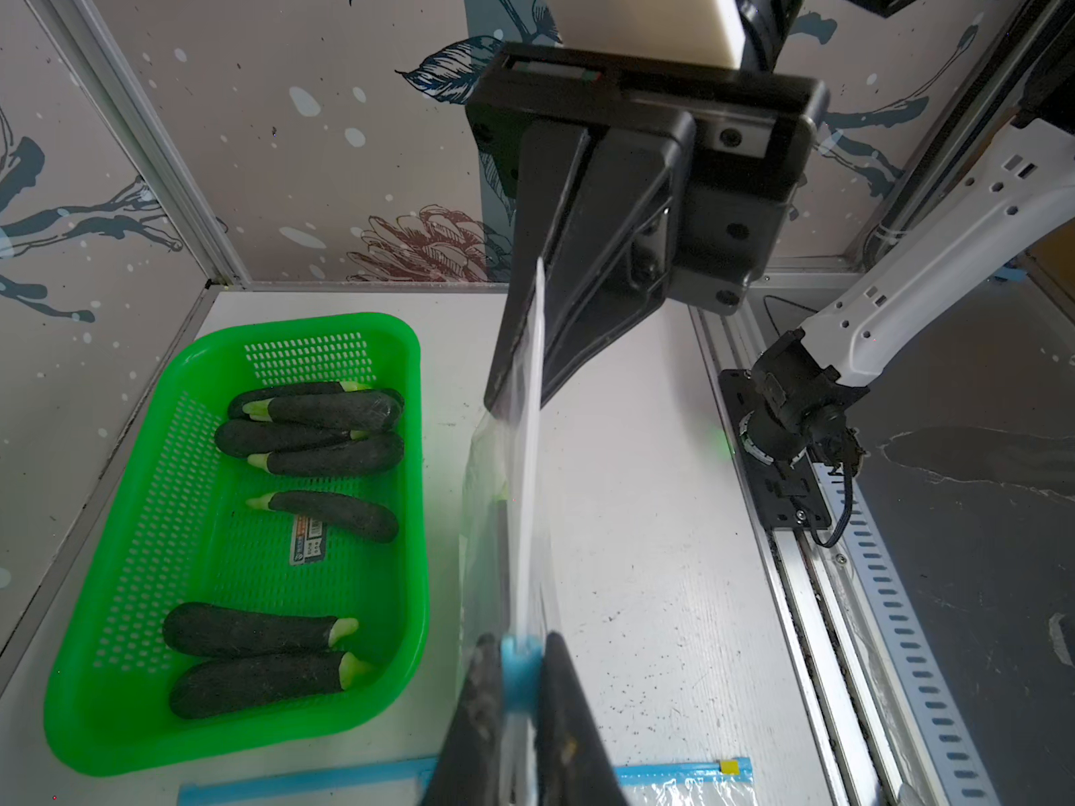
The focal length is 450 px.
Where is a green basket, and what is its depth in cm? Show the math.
Position in the image: (187, 547)
Endpoints: (224, 329), (239, 750)
Span in pixels = sqrt((239 - 224)^2 + (750 - 329)^2) = 421 px
Physical span ≈ 37.9 cm
Distance = focal length * physical span / span in pixels = 450 * 37.9 / 421 = 40.5 cm
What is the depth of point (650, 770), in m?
0.367
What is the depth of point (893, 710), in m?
0.391
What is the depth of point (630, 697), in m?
0.396
